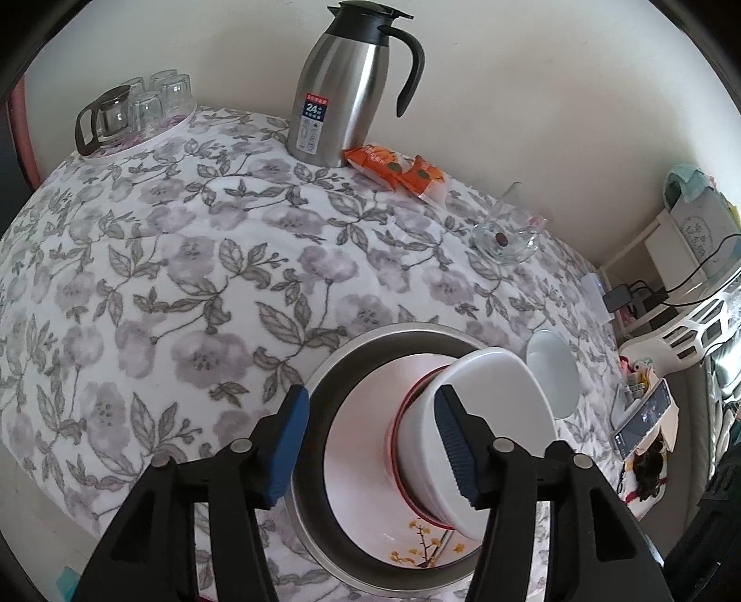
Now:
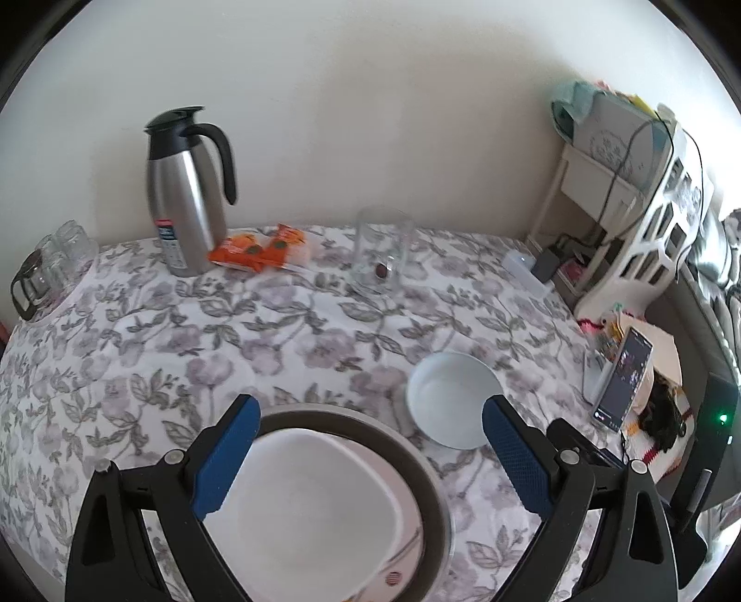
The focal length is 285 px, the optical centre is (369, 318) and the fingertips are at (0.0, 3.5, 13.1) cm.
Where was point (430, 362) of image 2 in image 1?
[541, 335]
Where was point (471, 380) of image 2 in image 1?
[561, 364]
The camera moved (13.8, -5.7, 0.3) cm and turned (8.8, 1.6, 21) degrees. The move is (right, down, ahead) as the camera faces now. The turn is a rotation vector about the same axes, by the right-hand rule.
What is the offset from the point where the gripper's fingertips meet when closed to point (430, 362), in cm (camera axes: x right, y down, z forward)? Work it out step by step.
In image 1: (541, 335)
Lens distortion: too large to triangulate
Depth ≈ 30.9 cm
Right of the camera ≈ 6.7 cm
Down from the camera ≈ 4.9 cm
From the fingertips = (right, down, depth) - fingertips = (6.7, 4.9, 30.9) - (0.0, 3.5, 13.1) = (6.7, 1.4, 17.8) cm
If I closed now, would that point be between the fingertips? no
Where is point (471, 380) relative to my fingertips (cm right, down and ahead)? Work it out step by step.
In image 1: (561, 364)
Lens distortion: too large to triangulate
Depth ≈ 31.2 cm
Right of the camera ≈ 11.9 cm
Down from the camera ≈ 7.3 cm
From the fingertips = (right, down, depth) - fingertips = (11.9, 7.3, 31.2) - (0.0, 3.5, 13.1) = (11.9, 3.8, 18.1) cm
If I closed now, would that point be between the fingertips? no
